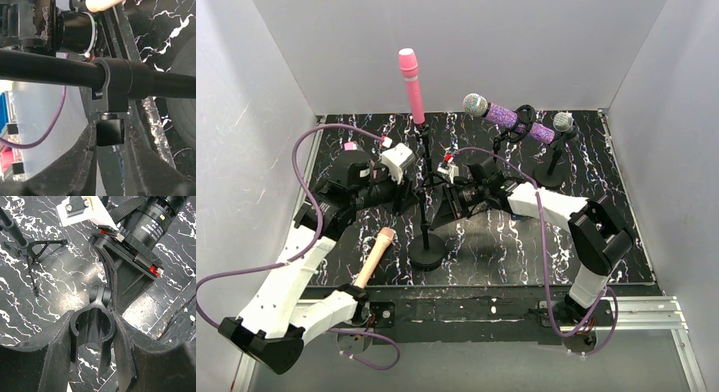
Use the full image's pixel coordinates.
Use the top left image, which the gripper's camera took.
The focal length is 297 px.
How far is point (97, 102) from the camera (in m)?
0.149
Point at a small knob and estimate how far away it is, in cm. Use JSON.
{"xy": [109, 128], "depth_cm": 13.7}
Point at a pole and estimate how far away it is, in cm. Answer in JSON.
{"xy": [10, 62], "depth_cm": 11.1}
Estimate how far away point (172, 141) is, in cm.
32.1
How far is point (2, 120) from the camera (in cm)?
214.9
